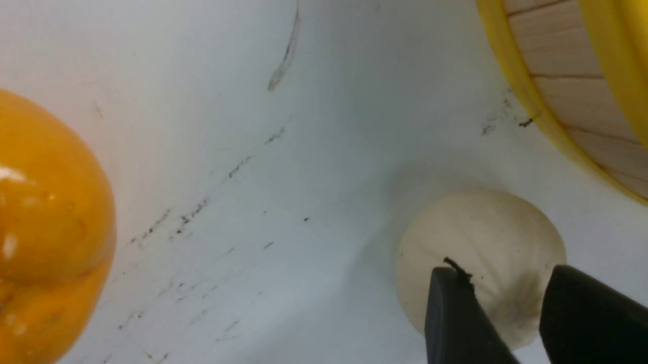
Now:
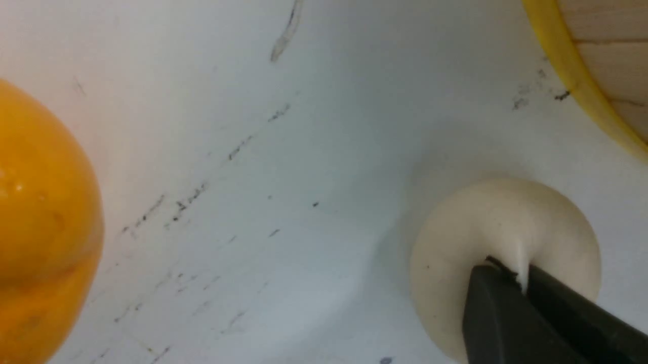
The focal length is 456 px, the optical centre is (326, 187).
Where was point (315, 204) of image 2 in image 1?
[306, 219]
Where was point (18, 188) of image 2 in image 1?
[51, 197]
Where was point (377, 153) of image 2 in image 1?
[362, 173]
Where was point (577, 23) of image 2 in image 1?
[533, 60]
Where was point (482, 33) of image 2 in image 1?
[453, 67]
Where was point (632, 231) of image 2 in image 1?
[593, 245]
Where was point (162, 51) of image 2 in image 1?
[171, 81]
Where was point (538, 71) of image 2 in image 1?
[504, 101]
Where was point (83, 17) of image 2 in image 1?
[101, 51]
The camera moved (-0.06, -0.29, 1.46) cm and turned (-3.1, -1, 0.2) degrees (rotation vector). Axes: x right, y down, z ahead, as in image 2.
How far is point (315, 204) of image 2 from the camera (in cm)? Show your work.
Same point in image 1: (306, 219)
Lens distortion: small
Without the rotation = (306, 219) rotated by (3.1, 1, -0.2) degrees = (314, 194)
Parallax in y = 194 − 204 = -10 px
Pixels from centre = 194 − 187 = 7 px
Depth = (focal length × move down − pixels from centre × move ahead) ÷ parallax = (456 × (-0.29) − 7 × 1.46) ÷ (-10) = (-132.24 − 10.22) ÷ (-10) = -142.46 ÷ (-10) = 14.2 cm
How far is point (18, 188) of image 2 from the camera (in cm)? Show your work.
Same point in image 1: (51, 197)
Lens distortion: small
Without the rotation = (51, 197) rotated by (3.1, 1, -0.2) degrees = (62, 173)
Parallax in x = 62 − 18 = 44 px
Pixels from centre = 62 − 326 = -264 px
Depth = (focal length × move right − pixels from centre × move ahead) ÷ parallax = (456 × (-0.06) − (-264) × 1.46) ÷ 44 = (-27.36 − (-385.44)) ÷ 44 = 358.08 ÷ 44 = 8.1 cm
